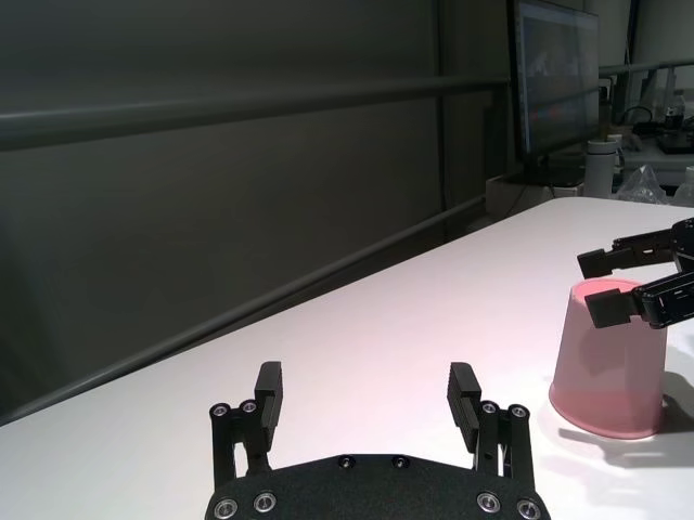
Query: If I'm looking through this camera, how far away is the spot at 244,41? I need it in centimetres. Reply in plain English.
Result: In this image, the depth of the spot at 244,41 is roughly 88.1 cm.
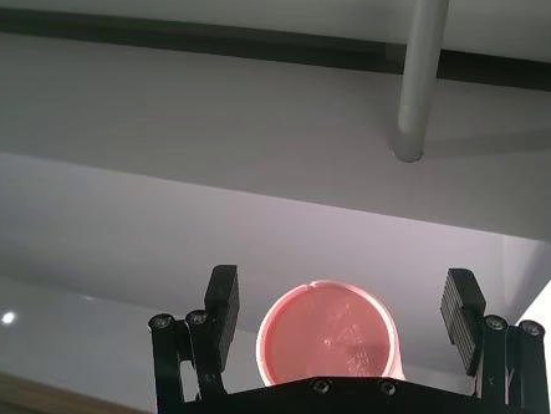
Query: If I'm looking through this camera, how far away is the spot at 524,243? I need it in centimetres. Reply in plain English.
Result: In this image, the depth of the spot at 524,243 is roughly 68.8 cm.
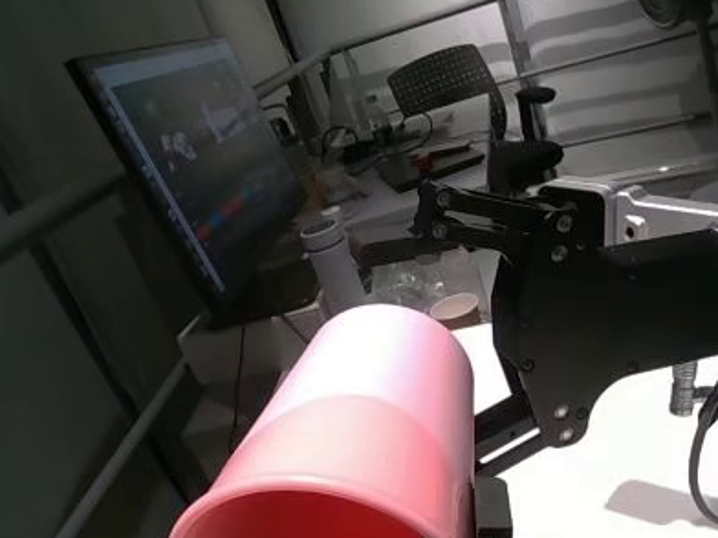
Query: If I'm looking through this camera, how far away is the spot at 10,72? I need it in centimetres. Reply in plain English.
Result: In this image, the depth of the spot at 10,72 is roughly 141.2 cm.
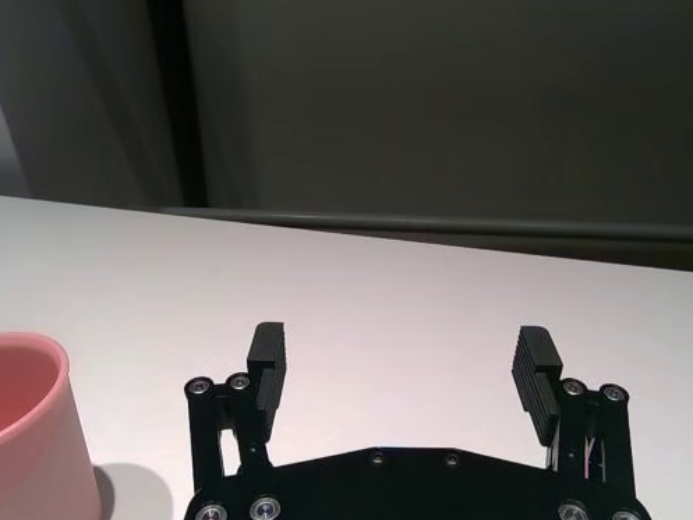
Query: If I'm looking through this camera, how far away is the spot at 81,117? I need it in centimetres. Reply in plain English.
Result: In this image, the depth of the spot at 81,117 is roughly 72.9 cm.
